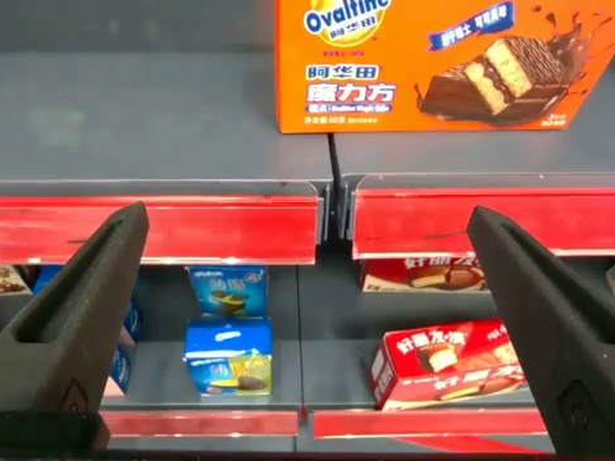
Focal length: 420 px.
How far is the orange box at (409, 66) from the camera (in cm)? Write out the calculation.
Physical span ~ 17.9 cm
Edges: (276, 66), (607, 66)
Span in the image = 607 - 276 = 331 px
Distance from the camera = focal length * physical span / span in the image = 420 * 17.9 / 331 = 22.7 cm
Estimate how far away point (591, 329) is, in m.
0.08
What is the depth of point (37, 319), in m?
0.08
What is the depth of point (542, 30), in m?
0.21
